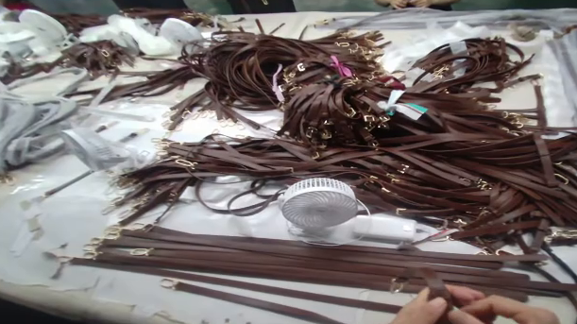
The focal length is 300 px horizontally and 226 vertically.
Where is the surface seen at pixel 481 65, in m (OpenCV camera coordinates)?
(0.693, -0.463, 1.018)

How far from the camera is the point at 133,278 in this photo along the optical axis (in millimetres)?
798

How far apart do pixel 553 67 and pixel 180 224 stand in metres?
1.481

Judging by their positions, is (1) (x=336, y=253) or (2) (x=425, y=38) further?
(2) (x=425, y=38)

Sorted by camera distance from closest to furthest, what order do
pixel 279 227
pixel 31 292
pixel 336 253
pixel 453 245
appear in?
pixel 453 245, pixel 336 253, pixel 279 227, pixel 31 292

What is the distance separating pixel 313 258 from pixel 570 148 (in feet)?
2.620

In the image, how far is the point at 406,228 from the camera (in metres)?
0.658

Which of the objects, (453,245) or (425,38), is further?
(425,38)

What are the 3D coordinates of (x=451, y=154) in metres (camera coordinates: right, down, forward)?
(0.444, -0.030, 0.749)

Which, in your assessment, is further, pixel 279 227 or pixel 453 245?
pixel 279 227

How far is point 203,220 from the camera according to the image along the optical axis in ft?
2.892

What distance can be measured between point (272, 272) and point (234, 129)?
27.85 inches

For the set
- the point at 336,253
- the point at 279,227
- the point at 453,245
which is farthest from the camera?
the point at 279,227

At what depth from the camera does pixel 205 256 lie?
799 mm

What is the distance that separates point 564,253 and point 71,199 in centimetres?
145.2

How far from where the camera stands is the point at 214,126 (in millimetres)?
1240

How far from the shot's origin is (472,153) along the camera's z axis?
0.731 metres

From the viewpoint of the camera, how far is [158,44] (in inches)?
74.63

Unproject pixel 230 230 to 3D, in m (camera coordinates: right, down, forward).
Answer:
(-0.150, 0.254, 0.835)

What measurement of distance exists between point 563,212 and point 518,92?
63.6cm

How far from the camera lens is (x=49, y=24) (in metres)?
2.219

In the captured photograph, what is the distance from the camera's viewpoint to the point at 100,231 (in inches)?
38.85

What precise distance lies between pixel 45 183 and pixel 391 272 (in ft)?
4.231
